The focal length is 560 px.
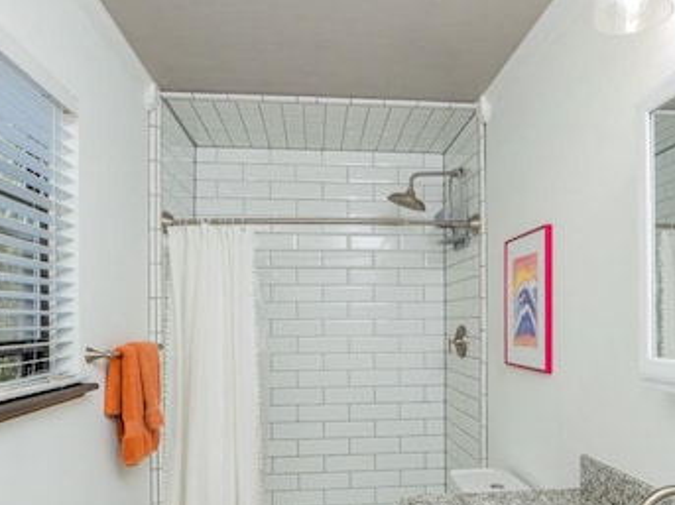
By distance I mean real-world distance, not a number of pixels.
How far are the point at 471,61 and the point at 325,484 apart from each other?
2.30 m

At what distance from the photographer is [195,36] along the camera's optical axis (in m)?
2.11

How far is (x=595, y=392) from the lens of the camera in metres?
1.47

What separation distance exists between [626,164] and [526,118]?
738mm

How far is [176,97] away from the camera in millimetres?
2593

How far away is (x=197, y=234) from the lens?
2457 millimetres

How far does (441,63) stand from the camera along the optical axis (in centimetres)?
226

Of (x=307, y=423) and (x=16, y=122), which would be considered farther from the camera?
(x=307, y=423)

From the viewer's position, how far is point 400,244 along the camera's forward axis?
3222mm

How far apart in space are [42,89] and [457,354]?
213cm

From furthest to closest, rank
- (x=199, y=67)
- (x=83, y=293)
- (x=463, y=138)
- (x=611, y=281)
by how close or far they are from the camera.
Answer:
(x=463, y=138) → (x=199, y=67) → (x=83, y=293) → (x=611, y=281)

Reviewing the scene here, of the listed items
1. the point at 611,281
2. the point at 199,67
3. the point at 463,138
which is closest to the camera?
the point at 611,281

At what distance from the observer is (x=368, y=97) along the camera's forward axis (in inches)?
103

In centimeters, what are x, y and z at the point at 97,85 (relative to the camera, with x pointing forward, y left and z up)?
(196, 78, 54)

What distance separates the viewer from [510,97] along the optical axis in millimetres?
2229

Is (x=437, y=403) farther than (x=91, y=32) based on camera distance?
Yes

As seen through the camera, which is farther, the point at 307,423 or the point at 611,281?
the point at 307,423

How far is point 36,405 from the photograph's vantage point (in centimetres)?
136

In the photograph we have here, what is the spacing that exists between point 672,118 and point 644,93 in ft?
0.62

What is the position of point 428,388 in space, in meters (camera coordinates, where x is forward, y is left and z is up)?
(3.13, -0.53, -0.79)

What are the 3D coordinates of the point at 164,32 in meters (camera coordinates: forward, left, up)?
(2.10, 0.60, 0.76)

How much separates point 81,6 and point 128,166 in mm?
586

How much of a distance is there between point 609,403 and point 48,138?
1692 mm
